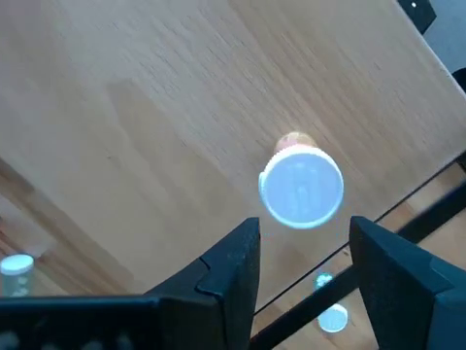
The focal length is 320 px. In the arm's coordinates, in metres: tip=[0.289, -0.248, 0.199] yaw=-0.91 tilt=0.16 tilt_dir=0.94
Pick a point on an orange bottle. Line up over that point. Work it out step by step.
Orange bottle: pixel (300, 185)
Going straight down, the gripper lands at: (310, 229)
Error right in the picture ≈ -0.004 m
Error up in the picture ≈ 0.018 m
Picture right, in the arm's axes = (cos(yaw), sin(yaw)) = (cos(-0.91), sin(-0.91)) = (0.614, -0.790)
Picture up, in the arm's axes = (-sin(yaw), cos(yaw)) = (0.790, 0.614)
Move = error right · picture right + error up · picture up = -0.004 · (0.614, -0.790) + 0.018 · (0.790, 0.614) = (0.012, 0.014) m
Target = tip + move = (0.289, -0.248) + (0.012, 0.014) = (0.301, -0.234) m
Distance to move = √(0.012² + 0.014²) = 0.018 m
Lined up to begin with (within 0.02 m)? 0.018 < 0.02, so yes
